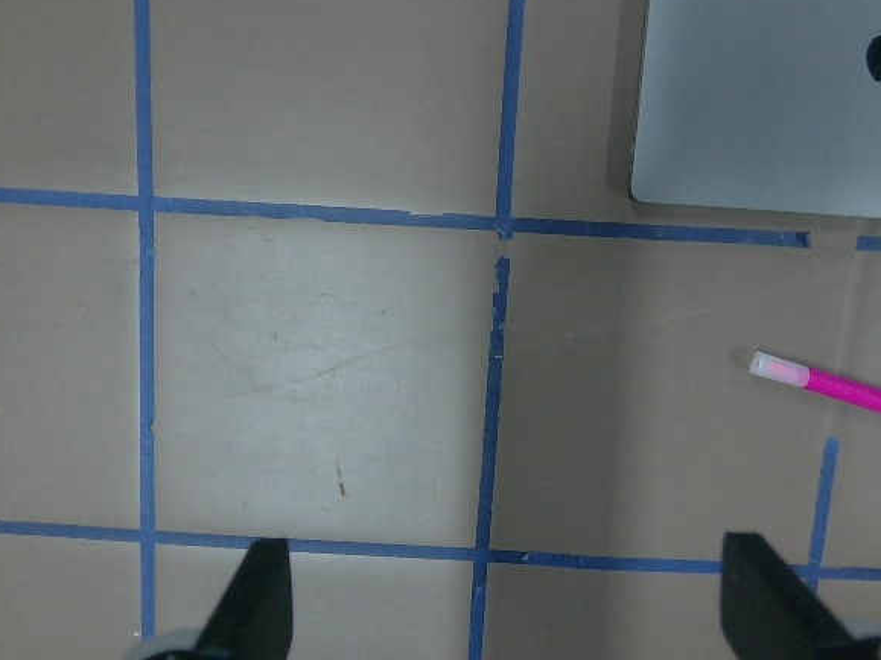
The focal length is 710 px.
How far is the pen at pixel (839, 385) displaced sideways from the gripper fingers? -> right: 25.1 centimeters
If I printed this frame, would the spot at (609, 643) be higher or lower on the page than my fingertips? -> lower
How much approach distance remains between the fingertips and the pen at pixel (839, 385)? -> approx. 31.7 centimeters
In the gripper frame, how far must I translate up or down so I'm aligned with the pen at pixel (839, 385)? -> down: 3.8 centimeters
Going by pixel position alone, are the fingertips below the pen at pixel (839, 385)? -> yes
